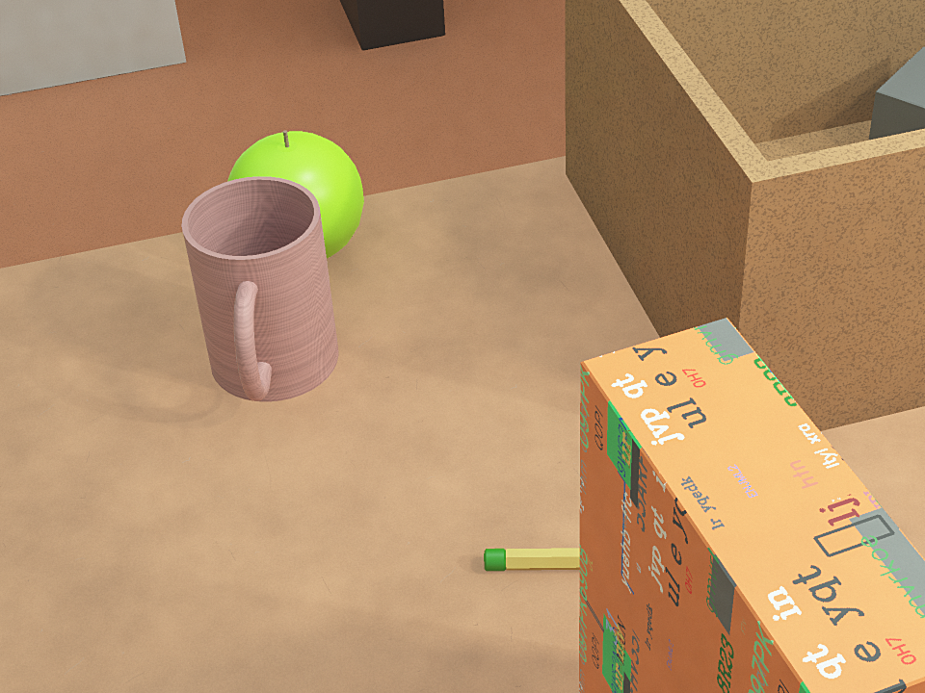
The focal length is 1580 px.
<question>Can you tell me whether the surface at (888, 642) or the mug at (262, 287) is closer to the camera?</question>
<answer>the surface at (888, 642)</answer>
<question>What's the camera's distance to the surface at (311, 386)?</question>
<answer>approx. 854mm</answer>
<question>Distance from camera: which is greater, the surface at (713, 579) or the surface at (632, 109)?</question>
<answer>the surface at (632, 109)</answer>
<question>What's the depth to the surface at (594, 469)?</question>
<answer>approx. 571mm</answer>
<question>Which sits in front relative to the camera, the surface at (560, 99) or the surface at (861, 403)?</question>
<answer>the surface at (861, 403)</answer>
